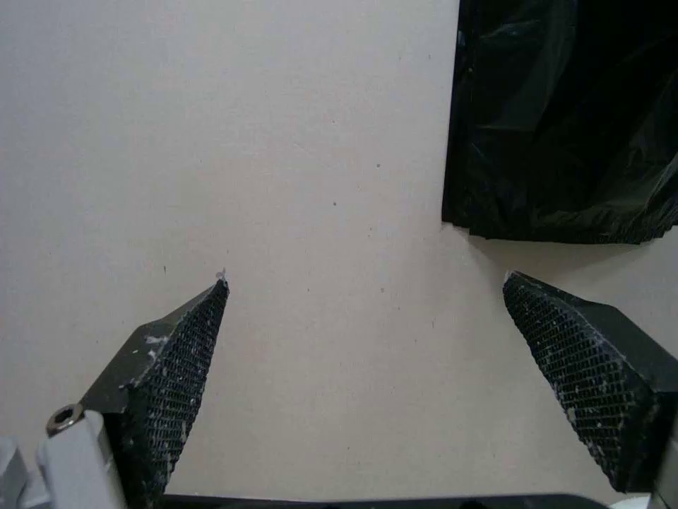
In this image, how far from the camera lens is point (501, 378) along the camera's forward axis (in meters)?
0.519

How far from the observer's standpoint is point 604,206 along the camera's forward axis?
418 mm

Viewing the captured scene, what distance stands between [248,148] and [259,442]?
13.63 inches

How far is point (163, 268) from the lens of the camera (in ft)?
1.712

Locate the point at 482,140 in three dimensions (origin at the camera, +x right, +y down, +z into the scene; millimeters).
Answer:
(188, -114, 445)

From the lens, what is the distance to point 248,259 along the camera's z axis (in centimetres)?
51.2

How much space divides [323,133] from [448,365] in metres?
0.315

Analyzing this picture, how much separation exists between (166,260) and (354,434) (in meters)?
0.355

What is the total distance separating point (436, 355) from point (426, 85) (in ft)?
0.958

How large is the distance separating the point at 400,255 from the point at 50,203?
53.0 centimetres

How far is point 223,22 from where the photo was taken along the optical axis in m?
0.467

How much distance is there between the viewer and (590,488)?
53.5 centimetres

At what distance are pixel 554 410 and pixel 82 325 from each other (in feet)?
2.437

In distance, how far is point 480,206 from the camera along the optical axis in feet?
1.502

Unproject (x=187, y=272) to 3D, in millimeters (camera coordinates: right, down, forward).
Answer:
(-228, 17, 521)

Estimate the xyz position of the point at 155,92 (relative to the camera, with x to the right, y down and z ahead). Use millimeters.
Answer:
(-259, -175, 485)

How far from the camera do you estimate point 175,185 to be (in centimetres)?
50.2

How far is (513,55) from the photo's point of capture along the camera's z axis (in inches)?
16.43
